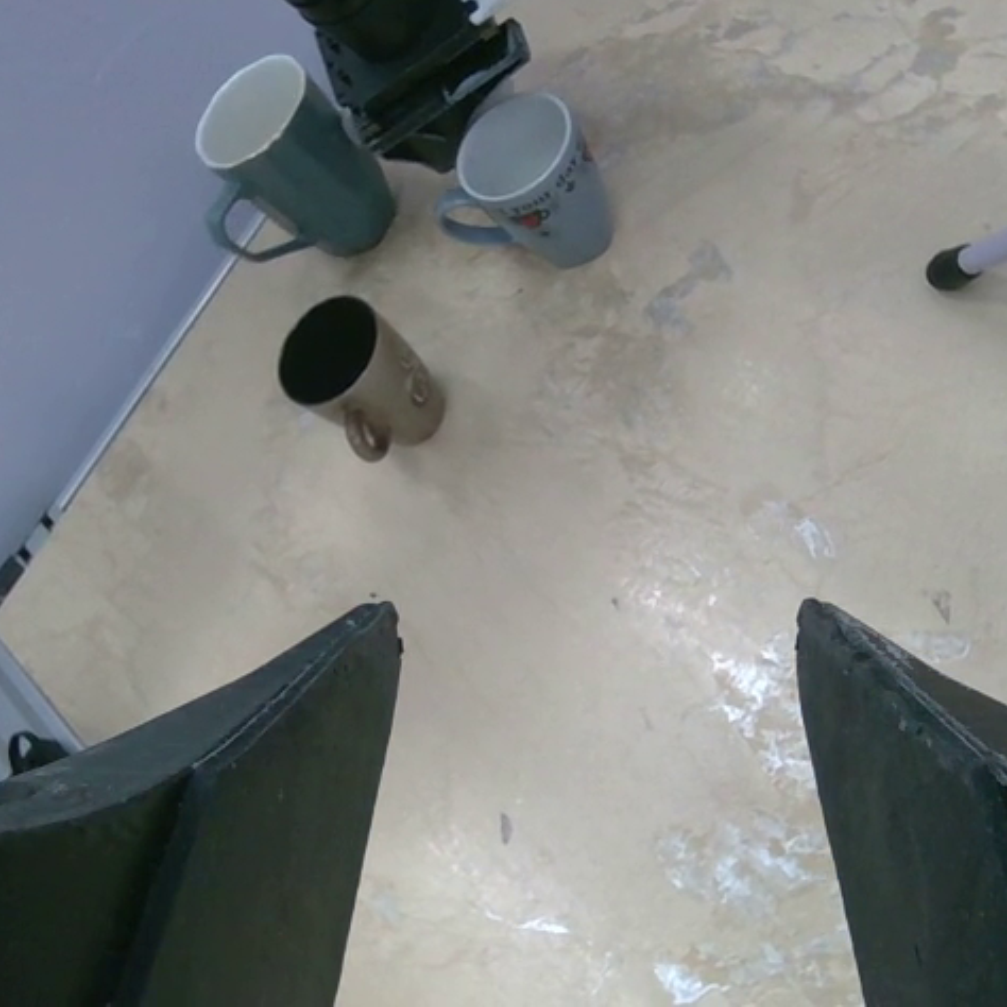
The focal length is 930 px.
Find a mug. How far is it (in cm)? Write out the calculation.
Position in the image: (527, 177)
Edge pixels: (458, 155), (604, 194)
Size in pixels = sqrt((604 - 458)^2 + (194 - 155)^2) = 151 px
True size ≈ 8.3 cm
Distance from the camera = focal length * true size / size in pixels = 930 * 8.3 / 151 = 51.1 cm
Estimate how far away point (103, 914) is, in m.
0.068
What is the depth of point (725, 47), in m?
0.570
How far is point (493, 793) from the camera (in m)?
0.470
